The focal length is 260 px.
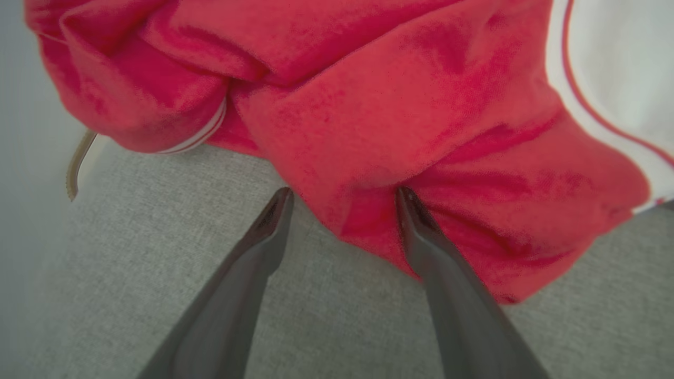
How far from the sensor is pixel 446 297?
0.065 meters

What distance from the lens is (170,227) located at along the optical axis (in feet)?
0.384

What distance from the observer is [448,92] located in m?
0.082

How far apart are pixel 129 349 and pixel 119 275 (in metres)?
0.033

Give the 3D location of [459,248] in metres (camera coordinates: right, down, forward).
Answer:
(0.044, 0.024, 0.092)

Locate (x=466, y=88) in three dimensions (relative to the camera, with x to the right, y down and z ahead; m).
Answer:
(0.043, -0.031, 0.083)

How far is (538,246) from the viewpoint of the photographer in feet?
0.265

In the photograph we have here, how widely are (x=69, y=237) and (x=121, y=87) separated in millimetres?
108

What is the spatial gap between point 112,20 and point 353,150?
0.273 feet

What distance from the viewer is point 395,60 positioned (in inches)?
3.01

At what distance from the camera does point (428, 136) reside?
0.080 metres

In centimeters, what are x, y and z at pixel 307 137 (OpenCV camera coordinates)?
(-0.9, -1.4, 8.1)

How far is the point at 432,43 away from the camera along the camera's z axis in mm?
77

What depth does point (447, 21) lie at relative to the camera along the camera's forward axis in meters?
0.075

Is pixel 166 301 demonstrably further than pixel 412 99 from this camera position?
Yes

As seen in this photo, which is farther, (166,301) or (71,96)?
(166,301)

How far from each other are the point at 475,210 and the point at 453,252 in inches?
0.93

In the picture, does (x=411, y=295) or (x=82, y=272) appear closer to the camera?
(x=411, y=295)

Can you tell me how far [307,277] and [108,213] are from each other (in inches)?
4.40

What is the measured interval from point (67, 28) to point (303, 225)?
0.312ft

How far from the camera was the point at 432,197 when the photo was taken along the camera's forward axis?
9.5 cm
